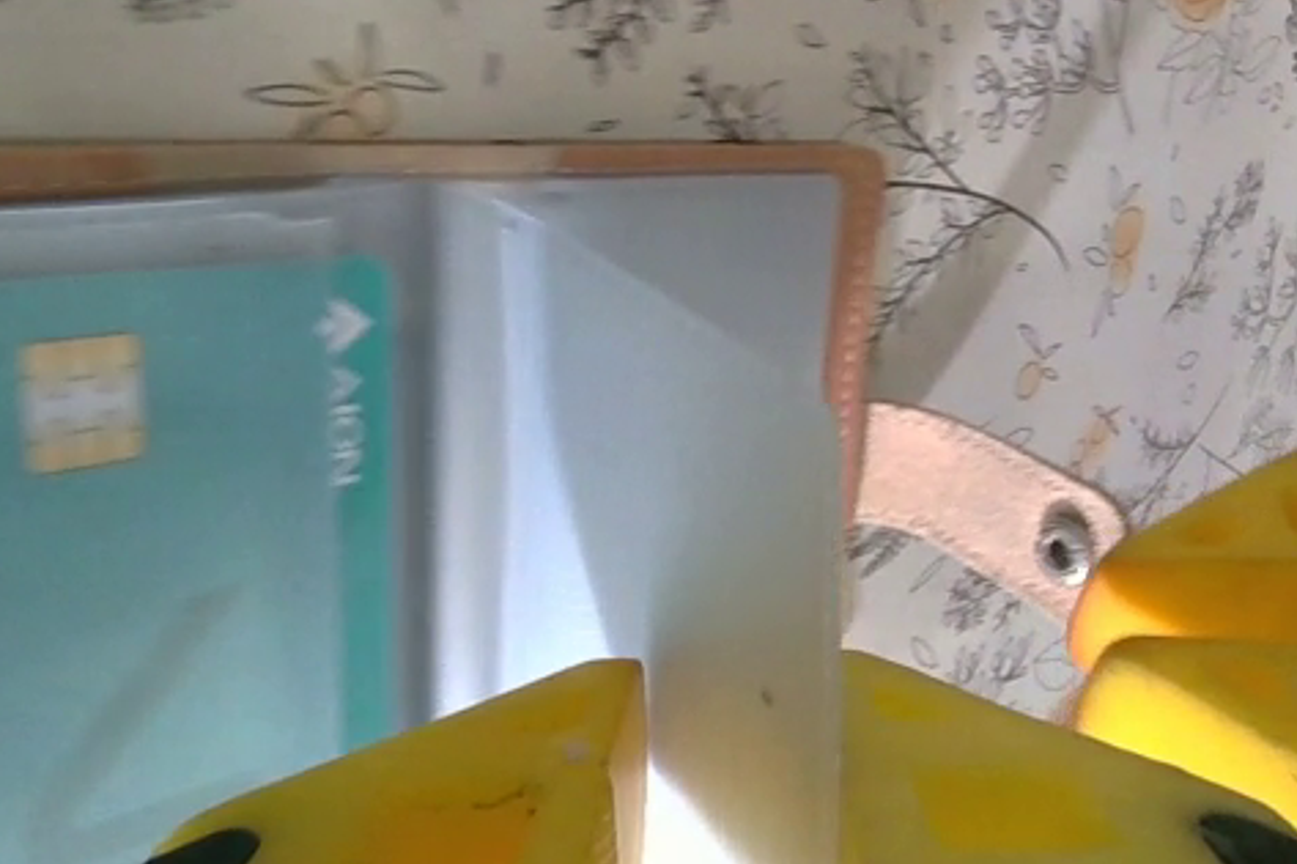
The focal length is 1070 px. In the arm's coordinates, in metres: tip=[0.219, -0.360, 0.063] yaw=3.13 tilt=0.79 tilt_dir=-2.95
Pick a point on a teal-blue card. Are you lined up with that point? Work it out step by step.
Teal-blue card: at (80, 508)
Going straight down, the gripper lands at: (529, 582)
Offset right in the picture ≈ -0.038 m
Offset up in the picture ≈ 0.021 m
Picture right, in the arm's axes = (cos(yaw), sin(yaw)) = (cos(3.13), sin(3.13)) = (-1.000, 0.012)
Picture up, in the arm's axes = (-sin(yaw), cos(yaw)) = (-0.012, -1.000)
Move = offset right * picture right + offset up * picture up = -0.038 * (-1.000, 0.012) + 0.021 * (-0.012, -1.000) = (0.038, -0.021) m
Target = tip + move = (0.219, -0.360) + (0.038, -0.021) = (0.257, -0.381) m
Length of the move = sqrt(0.038^2 + (-0.021)^2) = 0.043 m
Lined up (within 0.02 m)? 0.043 >= 0.02, so no
